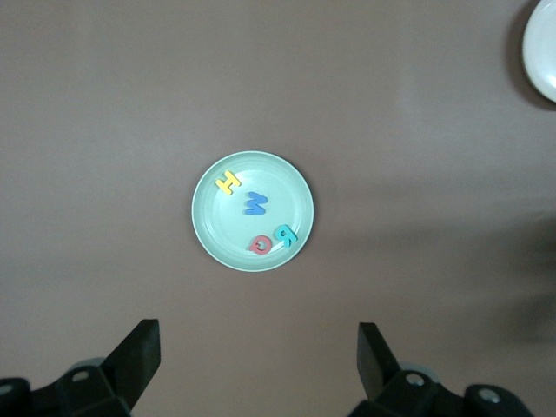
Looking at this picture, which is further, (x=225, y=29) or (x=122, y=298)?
(x=122, y=298)

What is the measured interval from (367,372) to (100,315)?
0.595 metres

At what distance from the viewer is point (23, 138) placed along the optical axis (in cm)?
55.2

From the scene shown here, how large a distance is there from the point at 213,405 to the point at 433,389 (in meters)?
0.625

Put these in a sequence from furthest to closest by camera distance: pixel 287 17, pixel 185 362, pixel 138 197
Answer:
pixel 185 362 > pixel 138 197 > pixel 287 17

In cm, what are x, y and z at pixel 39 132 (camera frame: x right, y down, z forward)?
(-39.9, -13.2, 55.1)

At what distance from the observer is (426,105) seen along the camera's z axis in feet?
1.806

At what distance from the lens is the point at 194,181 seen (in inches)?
22.20

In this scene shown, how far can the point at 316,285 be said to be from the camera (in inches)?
23.23

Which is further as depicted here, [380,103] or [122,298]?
[122,298]

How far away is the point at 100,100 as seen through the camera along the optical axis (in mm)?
545

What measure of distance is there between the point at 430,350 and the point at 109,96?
707 millimetres

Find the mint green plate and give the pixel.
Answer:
(215, 233)

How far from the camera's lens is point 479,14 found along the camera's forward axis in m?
0.533

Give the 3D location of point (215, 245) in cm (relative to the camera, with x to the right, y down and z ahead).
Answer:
(-10.8, 5.5, 56.3)

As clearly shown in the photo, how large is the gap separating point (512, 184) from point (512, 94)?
149mm

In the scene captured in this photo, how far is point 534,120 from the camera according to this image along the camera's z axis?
55.5 centimetres

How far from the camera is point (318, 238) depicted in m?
0.579
